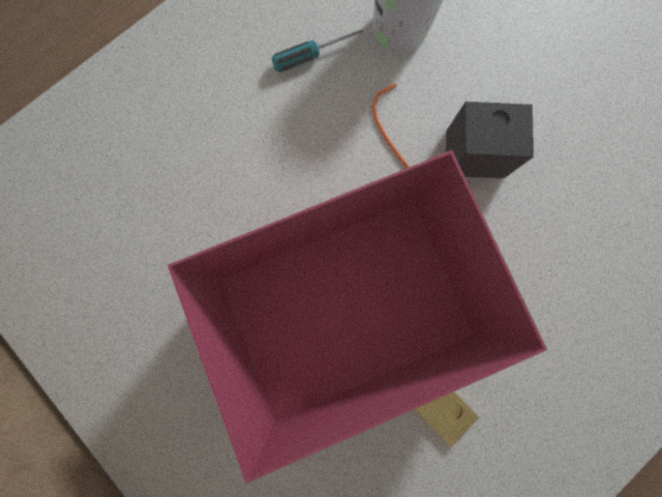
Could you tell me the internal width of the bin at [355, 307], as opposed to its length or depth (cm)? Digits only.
17.1
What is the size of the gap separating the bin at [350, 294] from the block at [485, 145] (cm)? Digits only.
5.0
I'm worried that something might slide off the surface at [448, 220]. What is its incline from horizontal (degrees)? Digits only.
90
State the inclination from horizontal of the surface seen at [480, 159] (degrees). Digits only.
90
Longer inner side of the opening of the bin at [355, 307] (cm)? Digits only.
24.6
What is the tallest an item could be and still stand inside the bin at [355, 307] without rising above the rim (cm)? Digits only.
15.4
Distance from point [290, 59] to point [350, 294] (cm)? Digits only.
29.5
